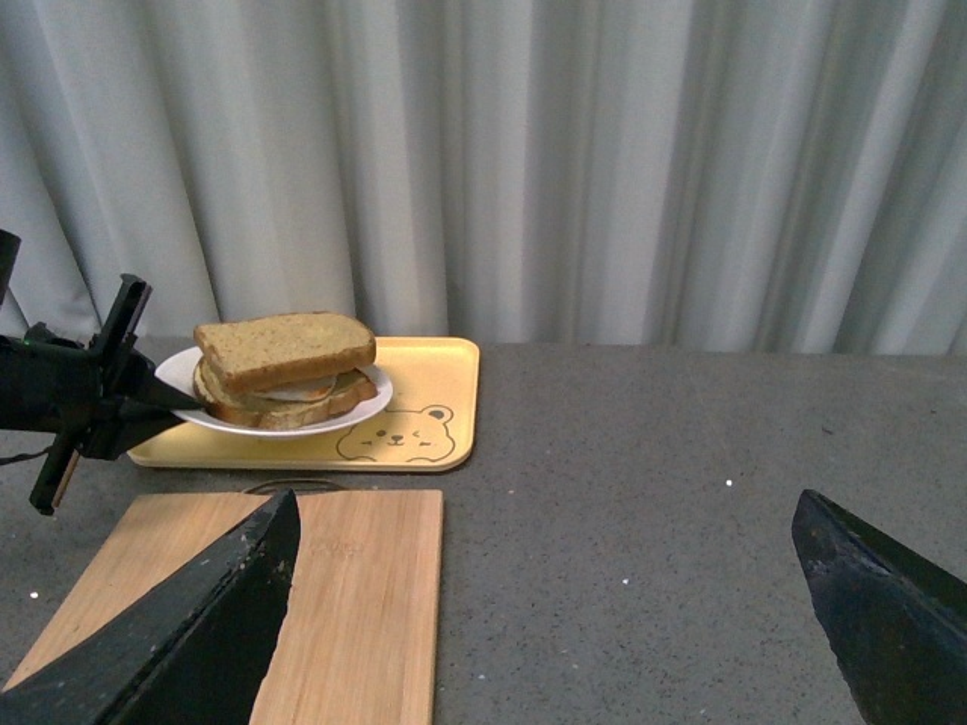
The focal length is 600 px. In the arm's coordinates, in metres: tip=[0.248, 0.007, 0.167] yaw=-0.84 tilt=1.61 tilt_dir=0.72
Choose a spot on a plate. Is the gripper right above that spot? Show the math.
Plate: at (355, 416)
Spot straight below the gripper: below the image
Error right in the image ≈ -0.122 m
Error up in the image ≈ 0.357 m
Image right, in the arm's axes = (cos(yaw), sin(yaw)) = (cos(-0.84), sin(-0.84)) = (0.667, -0.745)
Image up, in the arm's axes = (-sin(yaw), cos(yaw)) = (0.745, 0.667)
Move = error right · image right + error up · image up = -0.122 · (0.667, -0.745) + 0.357 · (0.745, 0.667) = (0.185, 0.329) m
Goal = tip + move = (0.248, 0.007) + (0.185, 0.329) = (0.433, 0.336) m
Distance to move = √(0.185² + 0.329²) = 0.377 m
Lined up (within 0.02 m)? 0.377 ≥ 0.02, so no
